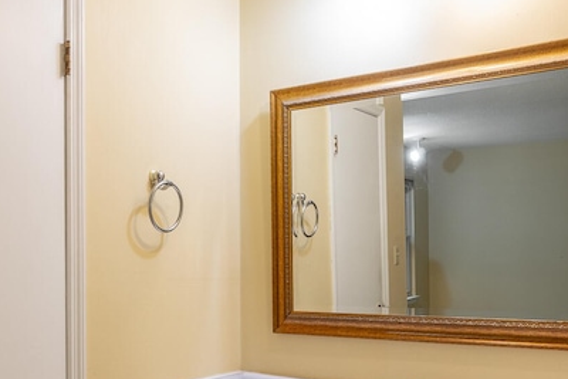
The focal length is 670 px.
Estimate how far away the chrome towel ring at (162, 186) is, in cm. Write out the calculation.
Endpoints: (164, 173), (159, 233)
Actual size ≈ 20.6 cm
Size in pixels = sqrt((164 - 159)^2 + (233 - 173)^2) = 60 px
Depth = focal length * actual size / size in pixels = 670 * 20.6 / 60 = 230.0 cm
